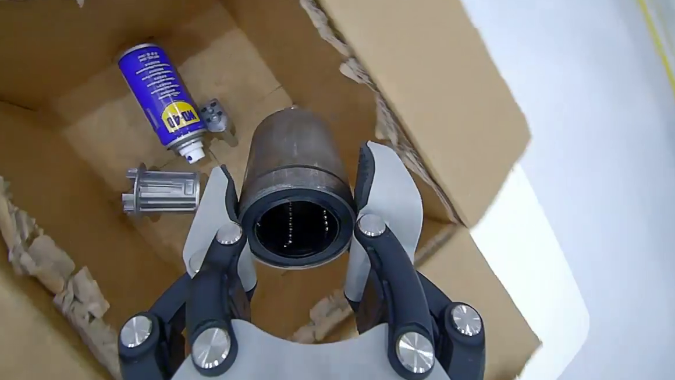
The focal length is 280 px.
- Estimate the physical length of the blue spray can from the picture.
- Roughly 12.0 centimeters.
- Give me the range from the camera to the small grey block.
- I'd say 29.7 centimeters.
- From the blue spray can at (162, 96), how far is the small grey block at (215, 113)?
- Approximately 5.2 centimeters.
